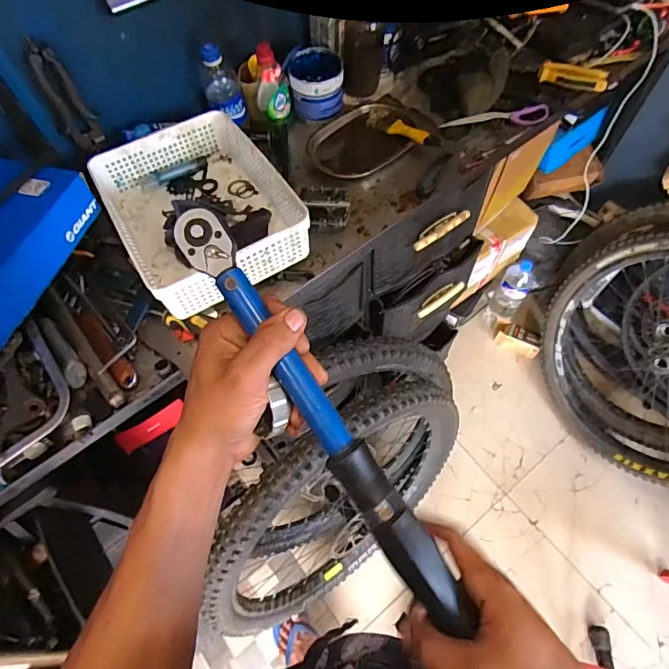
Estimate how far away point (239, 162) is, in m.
0.676
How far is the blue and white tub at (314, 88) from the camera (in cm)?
85.6
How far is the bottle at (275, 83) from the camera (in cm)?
80.2
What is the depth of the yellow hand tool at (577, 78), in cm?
86.3
